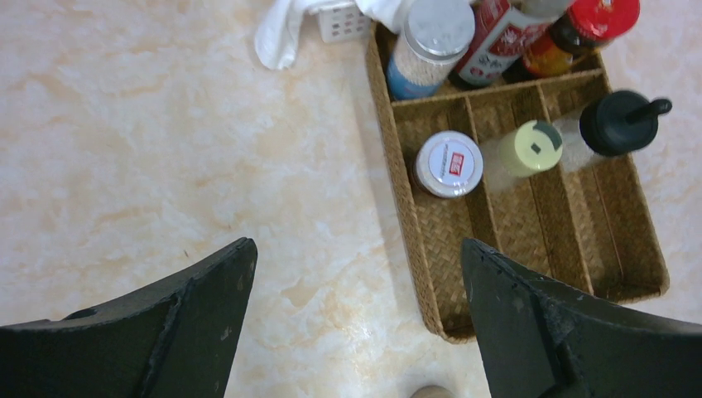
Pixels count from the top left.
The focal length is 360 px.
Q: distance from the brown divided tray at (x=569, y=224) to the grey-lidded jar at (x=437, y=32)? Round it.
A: 25 cm
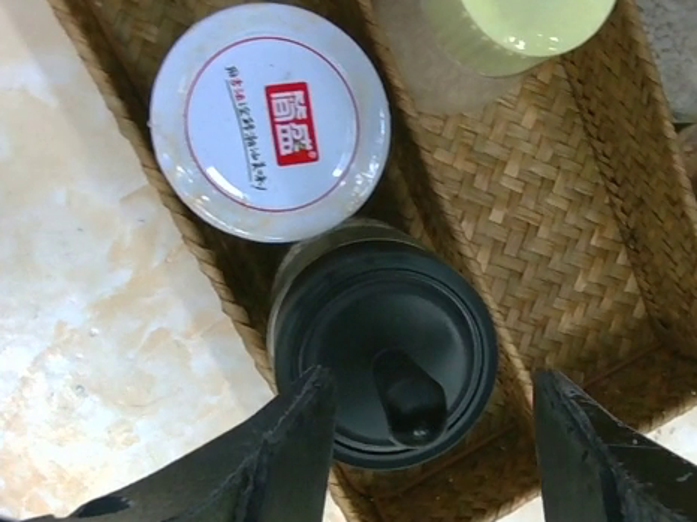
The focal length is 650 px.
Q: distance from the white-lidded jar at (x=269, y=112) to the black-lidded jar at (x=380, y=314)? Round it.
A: 6 cm
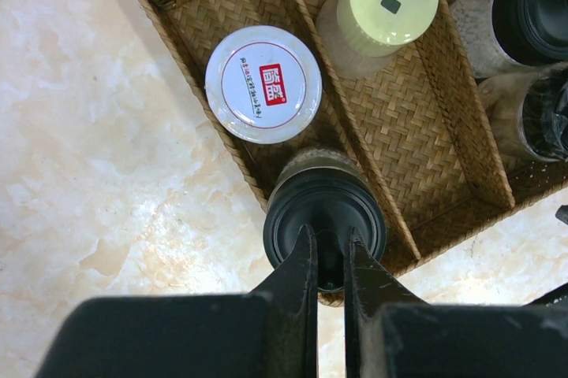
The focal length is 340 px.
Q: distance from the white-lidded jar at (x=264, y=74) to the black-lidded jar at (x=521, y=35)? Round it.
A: 14 cm
